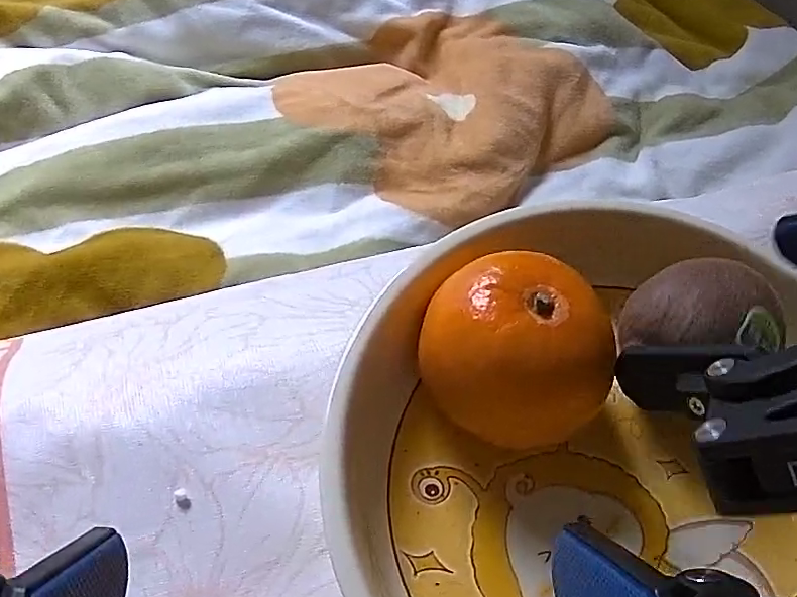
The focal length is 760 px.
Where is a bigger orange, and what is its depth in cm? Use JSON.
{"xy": [516, 337], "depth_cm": 19.5}
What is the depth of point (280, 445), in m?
0.230
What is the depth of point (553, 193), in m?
0.555
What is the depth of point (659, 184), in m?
0.552
